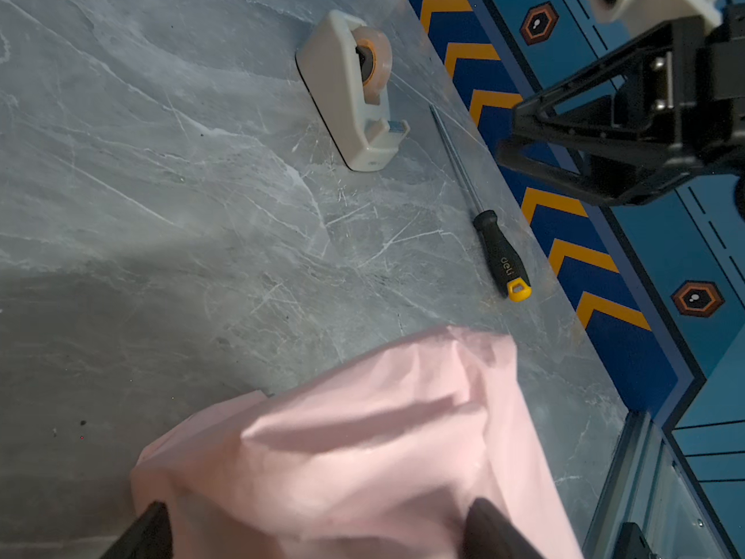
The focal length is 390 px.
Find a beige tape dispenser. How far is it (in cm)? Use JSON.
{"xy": [349, 89], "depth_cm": 31.8}
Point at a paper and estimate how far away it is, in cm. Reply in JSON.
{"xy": [349, 442], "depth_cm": 8.2}
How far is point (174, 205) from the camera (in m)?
0.227
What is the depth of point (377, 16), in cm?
48.4
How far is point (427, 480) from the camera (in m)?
0.087
